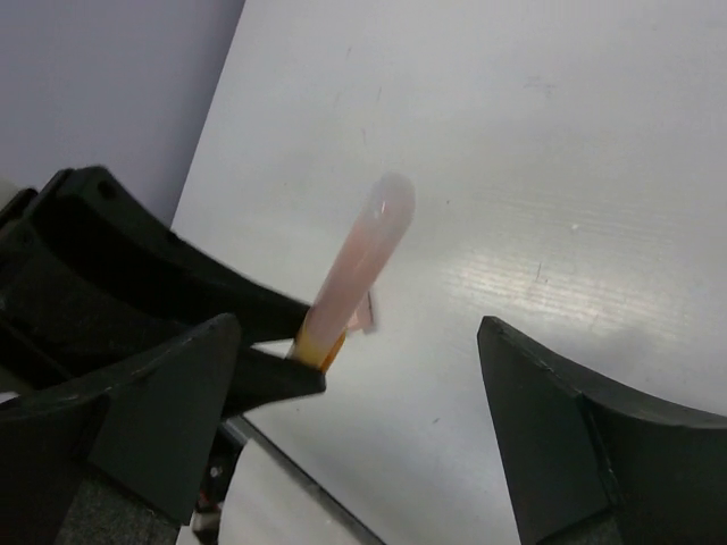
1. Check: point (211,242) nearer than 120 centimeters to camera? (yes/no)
Yes
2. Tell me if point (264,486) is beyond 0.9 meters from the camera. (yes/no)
No
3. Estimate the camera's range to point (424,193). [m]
About 0.40 meters
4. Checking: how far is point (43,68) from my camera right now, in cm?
About 59 centimeters
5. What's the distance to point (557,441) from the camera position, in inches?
About 3 inches
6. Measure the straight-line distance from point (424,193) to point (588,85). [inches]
About 6 inches
